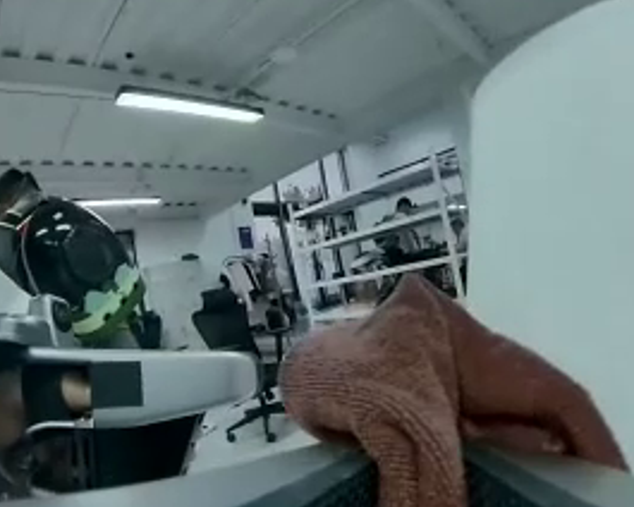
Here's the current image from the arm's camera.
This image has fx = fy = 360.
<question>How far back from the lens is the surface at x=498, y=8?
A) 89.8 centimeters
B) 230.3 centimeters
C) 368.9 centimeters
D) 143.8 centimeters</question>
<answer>B</answer>
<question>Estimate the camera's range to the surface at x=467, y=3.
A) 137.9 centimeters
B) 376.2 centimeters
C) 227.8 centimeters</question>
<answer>C</answer>
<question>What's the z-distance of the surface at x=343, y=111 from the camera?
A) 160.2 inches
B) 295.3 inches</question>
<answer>A</answer>
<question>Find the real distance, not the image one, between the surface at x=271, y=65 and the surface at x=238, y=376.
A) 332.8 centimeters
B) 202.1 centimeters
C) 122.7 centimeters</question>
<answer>A</answer>
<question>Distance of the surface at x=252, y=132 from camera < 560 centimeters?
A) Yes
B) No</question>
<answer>A</answer>
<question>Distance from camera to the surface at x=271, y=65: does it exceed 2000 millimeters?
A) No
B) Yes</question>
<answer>B</answer>
